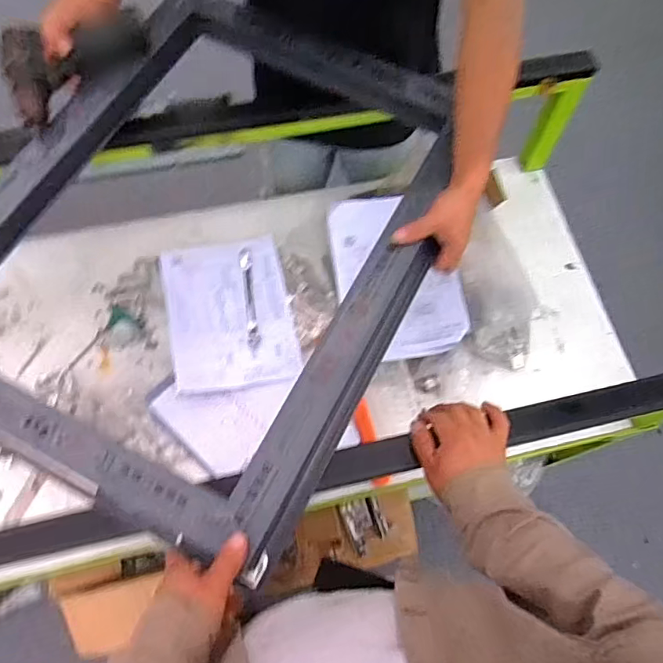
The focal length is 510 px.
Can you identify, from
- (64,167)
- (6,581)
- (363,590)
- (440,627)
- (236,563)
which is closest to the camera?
(440,627)

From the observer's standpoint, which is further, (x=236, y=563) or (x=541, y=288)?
(x=541, y=288)

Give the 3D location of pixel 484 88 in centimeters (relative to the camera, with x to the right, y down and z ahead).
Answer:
(18.6, -29.1, 62.2)

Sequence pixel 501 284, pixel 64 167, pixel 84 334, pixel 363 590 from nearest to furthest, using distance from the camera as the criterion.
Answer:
pixel 363 590 → pixel 64 167 → pixel 501 284 → pixel 84 334

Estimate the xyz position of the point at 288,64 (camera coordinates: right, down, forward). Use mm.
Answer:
(-64, -416, 824)

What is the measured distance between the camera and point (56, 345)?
36.18 inches

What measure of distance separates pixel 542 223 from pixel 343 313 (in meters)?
0.59

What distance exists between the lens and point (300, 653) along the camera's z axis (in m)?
0.34

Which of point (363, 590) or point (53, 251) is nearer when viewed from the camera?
point (363, 590)

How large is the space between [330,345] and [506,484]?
0.25 metres

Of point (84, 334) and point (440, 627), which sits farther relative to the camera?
point (84, 334)

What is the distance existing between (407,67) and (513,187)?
42.4 cm

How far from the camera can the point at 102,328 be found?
0.94 meters

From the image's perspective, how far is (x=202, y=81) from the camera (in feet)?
2.90

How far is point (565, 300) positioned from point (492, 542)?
0.65m

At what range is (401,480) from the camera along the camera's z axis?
2.678ft

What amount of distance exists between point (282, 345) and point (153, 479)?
0.39m

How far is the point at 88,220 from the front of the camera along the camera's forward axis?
124.9 cm

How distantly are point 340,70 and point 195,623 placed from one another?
74.8 cm

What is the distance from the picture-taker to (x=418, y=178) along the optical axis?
68.7 cm

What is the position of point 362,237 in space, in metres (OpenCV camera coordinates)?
(0.057, -0.162, 0.900)

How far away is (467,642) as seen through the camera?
31.4 cm

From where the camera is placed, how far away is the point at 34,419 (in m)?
0.57
